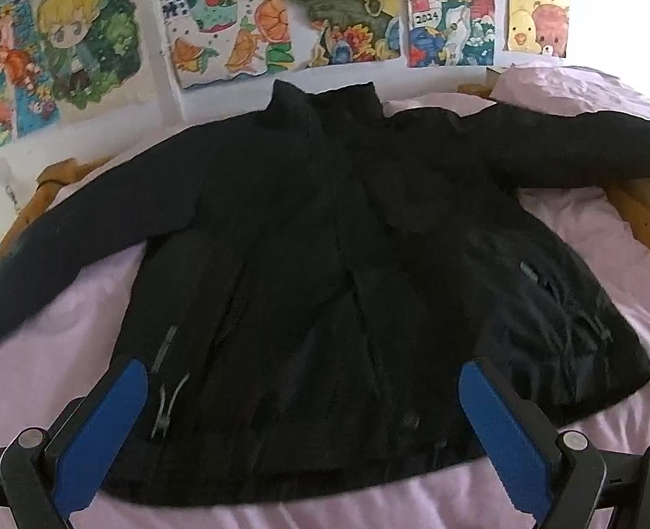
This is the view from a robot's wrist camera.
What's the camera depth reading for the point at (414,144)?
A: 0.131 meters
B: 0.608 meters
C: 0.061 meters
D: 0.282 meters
B
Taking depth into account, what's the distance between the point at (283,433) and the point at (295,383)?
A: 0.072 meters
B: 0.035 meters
B
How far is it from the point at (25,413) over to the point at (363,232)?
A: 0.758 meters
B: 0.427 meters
B
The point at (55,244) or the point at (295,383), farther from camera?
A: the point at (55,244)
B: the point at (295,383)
A
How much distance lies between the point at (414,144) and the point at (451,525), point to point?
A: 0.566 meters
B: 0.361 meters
A
